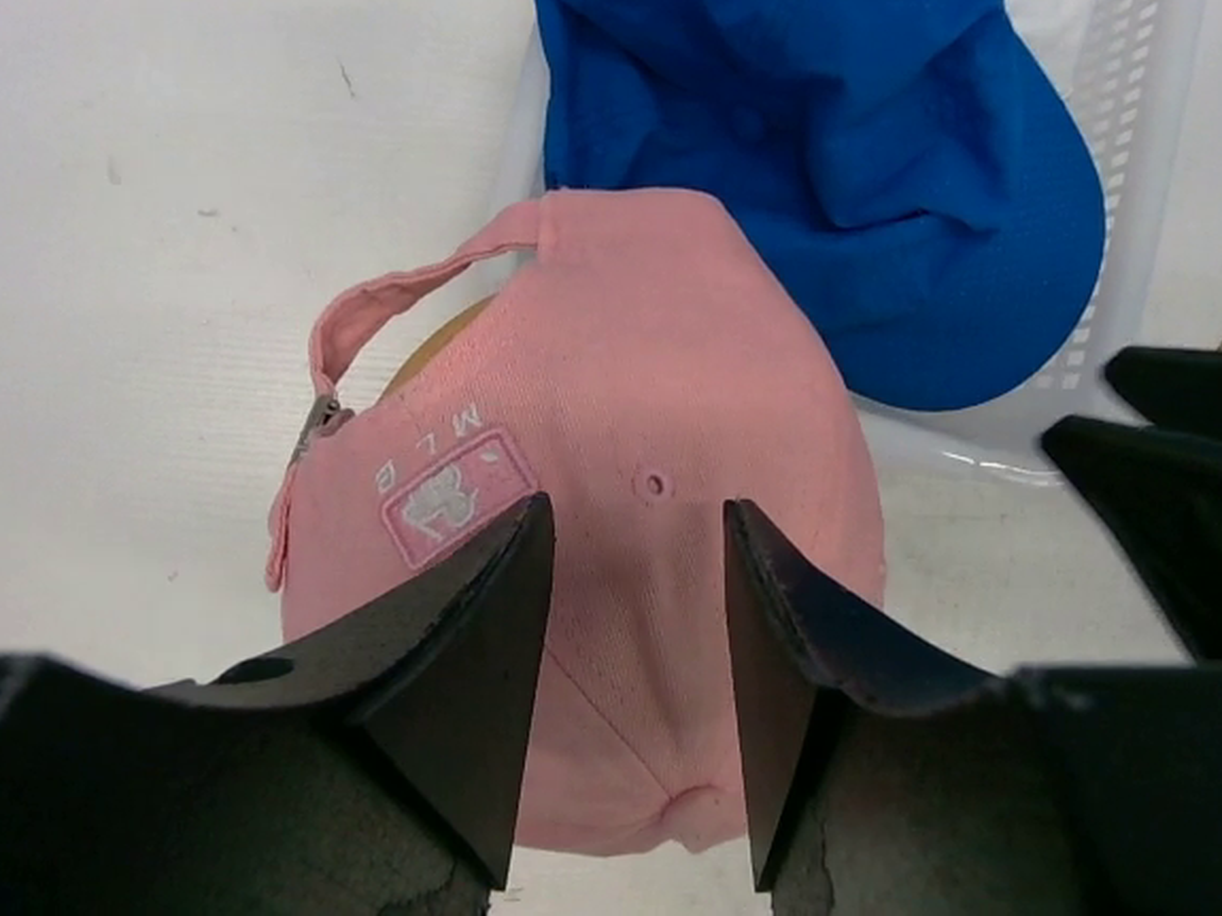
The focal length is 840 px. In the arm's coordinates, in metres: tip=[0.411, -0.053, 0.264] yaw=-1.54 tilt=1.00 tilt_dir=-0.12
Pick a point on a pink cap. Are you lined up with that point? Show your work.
Pink cap: at (642, 379)
Going straight down, the gripper lands at: (624, 509)
Gap right in the image ≈ 0.004 m
Gap up in the image ≈ 0.027 m
Image right, in the arm's axes = (cos(yaw), sin(yaw)) = (cos(-1.54), sin(-1.54)) = (0.031, -1.000)
Image up, in the arm's axes = (-sin(yaw), cos(yaw)) = (1.000, 0.031)
Move = gap right × image right + gap up × image up = 0.004 × (0.031, -1.000) + 0.027 × (1.000, 0.031) = (0.027, -0.003) m
Goal = tip + move = (0.411, -0.053) + (0.027, -0.003) = (0.438, -0.056) m
Distance to move = √(0.027² + (-0.003)²) = 0.027 m
Lined up (within 0.02 m)? 0.027 ≥ 0.02, so no
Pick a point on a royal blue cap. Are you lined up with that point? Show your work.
Royal blue cap: at (808, 60)
Going straight down, the gripper lands at: (624, 509)
Gap right in the image ≈ 0.060 m
Gap up in the image ≈ 0.129 m
Image right, in the arm's axes = (cos(yaw), sin(yaw)) = (cos(-1.54), sin(-1.54)) = (0.031, -1.000)
Image up, in the arm's axes = (-sin(yaw), cos(yaw)) = (1.000, 0.031)
Move = gap right × image right + gap up × image up = 0.060 × (0.031, -1.000) + 0.129 × (1.000, 0.031) = (0.131, -0.056) m
Goal = tip + move = (0.411, -0.053) + (0.131, -0.056) = (0.542, -0.109) m
Distance to move = √(0.131² + (-0.056)²) = 0.142 m
Lined up (within 0.02 m)? 0.142 ≥ 0.02, so no
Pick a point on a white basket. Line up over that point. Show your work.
White basket: at (1133, 60)
Going straight down, the gripper lands at: (624, 509)
Gap right in the image ≈ 0.252 m
Gap up in the image ≈ 0.201 m
Image right, in the arm's axes = (cos(yaw), sin(yaw)) = (cos(-1.54), sin(-1.54)) = (0.031, -1.000)
Image up, in the arm's axes = (-sin(yaw), cos(yaw)) = (1.000, 0.031)
Move = gap right × image right + gap up × image up = 0.252 × (0.031, -1.000) + 0.201 × (1.000, 0.031) = (0.209, -0.246) m
Goal = tip + move = (0.411, -0.053) + (0.209, -0.246) = (0.620, -0.299) m
Distance to move = √(0.209² + (-0.246)²) = 0.323 m
Already lined up (within 0.02 m)? 0.323 ≥ 0.02, so no
